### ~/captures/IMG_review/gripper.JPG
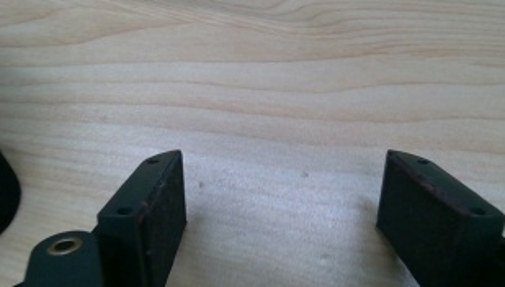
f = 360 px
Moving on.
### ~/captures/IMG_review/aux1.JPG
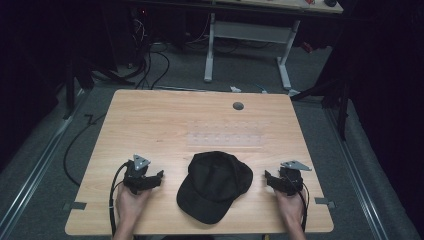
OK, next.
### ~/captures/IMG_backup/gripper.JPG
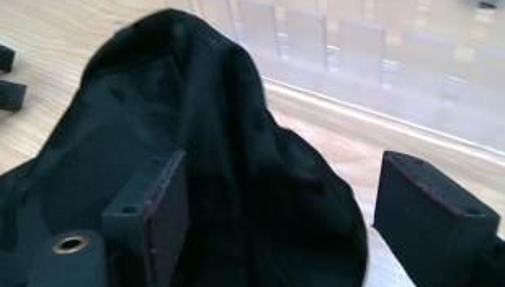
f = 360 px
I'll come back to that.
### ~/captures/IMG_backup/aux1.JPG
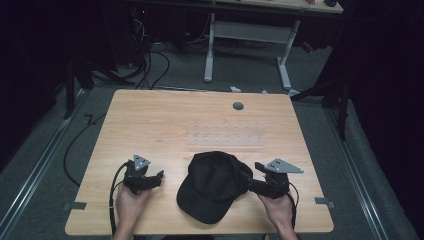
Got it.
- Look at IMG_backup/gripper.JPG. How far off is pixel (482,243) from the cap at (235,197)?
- 80 millimeters
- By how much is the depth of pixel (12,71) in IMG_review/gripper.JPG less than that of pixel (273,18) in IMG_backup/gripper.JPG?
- 108 millimeters
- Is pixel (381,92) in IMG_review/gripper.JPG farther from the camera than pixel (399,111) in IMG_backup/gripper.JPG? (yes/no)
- No
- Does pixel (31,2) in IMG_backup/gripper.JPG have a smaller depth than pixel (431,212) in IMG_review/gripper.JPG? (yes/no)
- No
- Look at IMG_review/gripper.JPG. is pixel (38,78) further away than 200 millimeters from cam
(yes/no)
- No
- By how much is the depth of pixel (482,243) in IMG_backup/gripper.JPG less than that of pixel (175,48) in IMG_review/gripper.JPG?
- 78 millimeters
